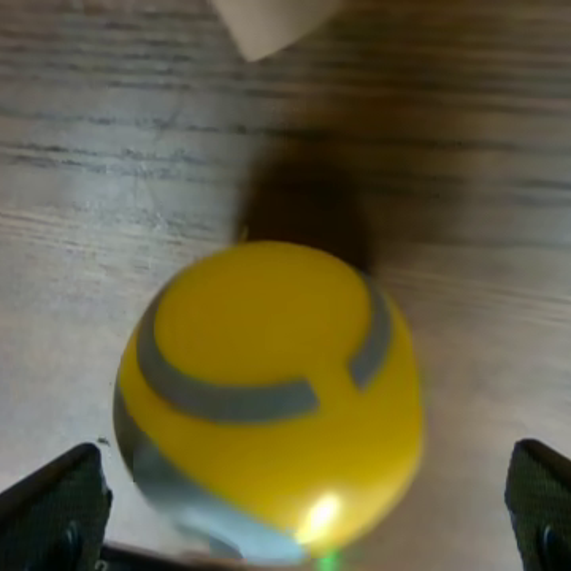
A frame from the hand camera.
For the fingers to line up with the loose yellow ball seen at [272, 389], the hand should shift 0.5cm to the left.
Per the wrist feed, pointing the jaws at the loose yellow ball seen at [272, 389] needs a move up.
